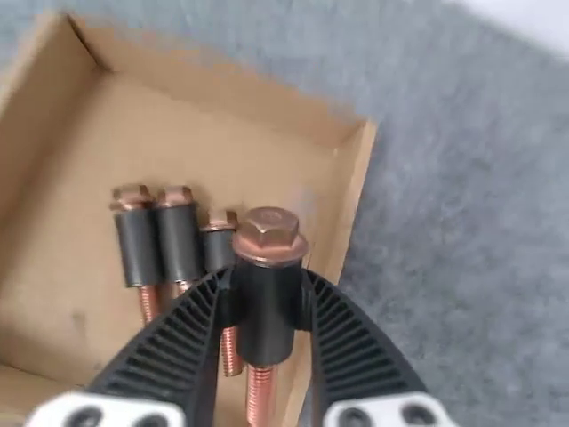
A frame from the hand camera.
<question>what depth is the sleeved copper bolt at (268, 306) at</question>
<answer>~112 millimetres</answer>
<question>How far does the camera sit from point (248, 107)?</question>
<answer>~207 millimetres</answer>
<question>Tell me if point (556, 401) is beyond 100 millimetres from the camera. Return a boolean.</question>
<answer>true</answer>
